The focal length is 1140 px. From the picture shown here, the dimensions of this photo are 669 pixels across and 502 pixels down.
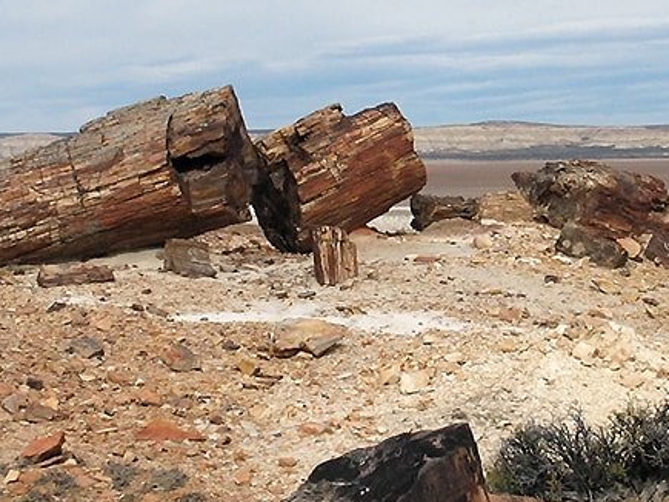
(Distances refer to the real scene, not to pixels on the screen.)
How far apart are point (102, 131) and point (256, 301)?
366 cm

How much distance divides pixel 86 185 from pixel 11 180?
0.94 m

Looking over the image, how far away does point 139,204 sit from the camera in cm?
1435

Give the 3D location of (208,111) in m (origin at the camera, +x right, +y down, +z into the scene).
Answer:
(-1.59, -1.76, 14.53)

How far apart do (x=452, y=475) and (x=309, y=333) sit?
546 centimetres

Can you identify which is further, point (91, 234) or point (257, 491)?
point (91, 234)

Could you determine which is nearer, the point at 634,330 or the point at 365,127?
the point at 634,330

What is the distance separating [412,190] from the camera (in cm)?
1660

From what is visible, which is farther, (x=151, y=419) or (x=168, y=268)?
(x=168, y=268)

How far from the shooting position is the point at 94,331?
37.3 ft

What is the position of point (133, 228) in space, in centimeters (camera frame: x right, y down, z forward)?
(-254, -28, 1457)

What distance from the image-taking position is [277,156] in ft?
52.2

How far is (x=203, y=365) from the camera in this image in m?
10.8

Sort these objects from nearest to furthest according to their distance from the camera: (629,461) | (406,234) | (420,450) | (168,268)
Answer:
1. (420,450)
2. (629,461)
3. (168,268)
4. (406,234)

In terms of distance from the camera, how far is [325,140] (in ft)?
51.6

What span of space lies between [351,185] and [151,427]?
6.82m

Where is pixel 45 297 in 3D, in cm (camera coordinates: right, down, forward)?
(-314, 51, 1260)

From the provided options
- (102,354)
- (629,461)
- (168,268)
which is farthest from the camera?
(168,268)

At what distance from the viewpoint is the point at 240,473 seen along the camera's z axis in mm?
8838

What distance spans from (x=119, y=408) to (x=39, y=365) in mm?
1102

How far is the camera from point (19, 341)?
11.1 metres

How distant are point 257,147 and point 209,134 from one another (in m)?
1.73

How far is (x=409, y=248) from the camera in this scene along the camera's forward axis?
1533cm
